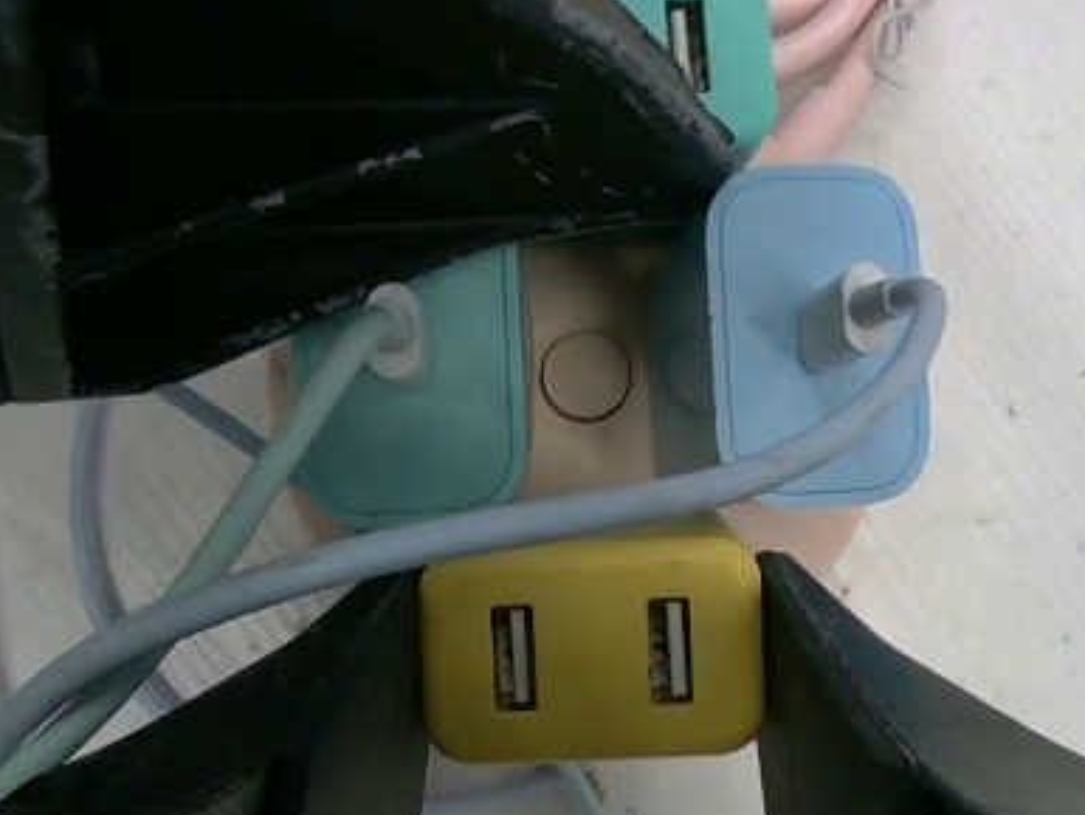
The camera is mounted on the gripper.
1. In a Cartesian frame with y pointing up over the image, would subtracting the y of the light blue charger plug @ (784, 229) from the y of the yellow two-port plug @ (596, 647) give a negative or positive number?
negative
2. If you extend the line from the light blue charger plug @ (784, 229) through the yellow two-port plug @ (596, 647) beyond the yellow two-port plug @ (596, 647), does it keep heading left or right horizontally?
left
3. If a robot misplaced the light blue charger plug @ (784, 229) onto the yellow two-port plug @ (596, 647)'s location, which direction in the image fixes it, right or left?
right
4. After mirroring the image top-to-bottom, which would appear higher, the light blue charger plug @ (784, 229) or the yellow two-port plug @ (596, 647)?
the yellow two-port plug
